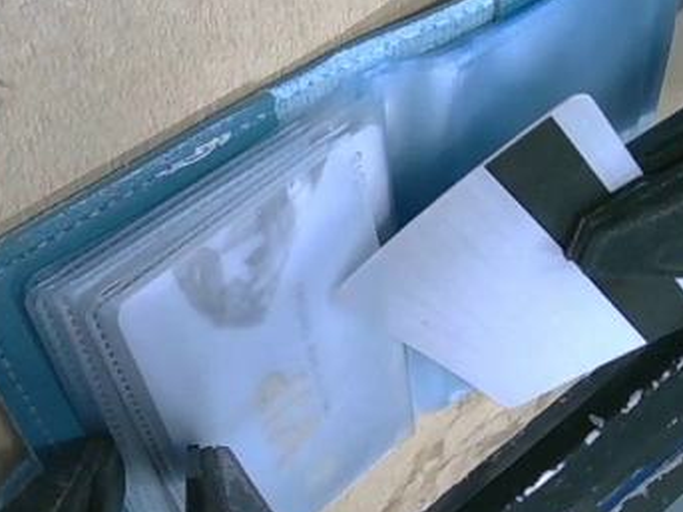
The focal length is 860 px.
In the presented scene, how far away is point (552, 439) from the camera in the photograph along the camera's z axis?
30.9 cm

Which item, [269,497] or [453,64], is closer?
[453,64]

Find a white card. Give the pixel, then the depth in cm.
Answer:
(492, 281), 17.2 cm

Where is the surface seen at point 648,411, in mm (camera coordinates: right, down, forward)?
(110, 58, 335)

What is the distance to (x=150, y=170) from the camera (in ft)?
0.410

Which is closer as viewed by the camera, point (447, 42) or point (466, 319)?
point (447, 42)

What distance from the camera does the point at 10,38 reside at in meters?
0.103

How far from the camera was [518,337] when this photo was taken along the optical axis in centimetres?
18.4

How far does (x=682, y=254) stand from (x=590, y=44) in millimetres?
43

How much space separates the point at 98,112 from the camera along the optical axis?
117 millimetres

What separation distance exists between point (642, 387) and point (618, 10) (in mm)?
184

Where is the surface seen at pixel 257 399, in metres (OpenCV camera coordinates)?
(-0.015, 0.026, 0.153)

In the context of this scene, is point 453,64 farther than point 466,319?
No

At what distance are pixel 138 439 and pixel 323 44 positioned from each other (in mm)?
71

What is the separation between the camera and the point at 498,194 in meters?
0.160

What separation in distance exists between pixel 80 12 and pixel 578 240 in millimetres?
101

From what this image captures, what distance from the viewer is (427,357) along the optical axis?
189 mm

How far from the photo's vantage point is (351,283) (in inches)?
6.19
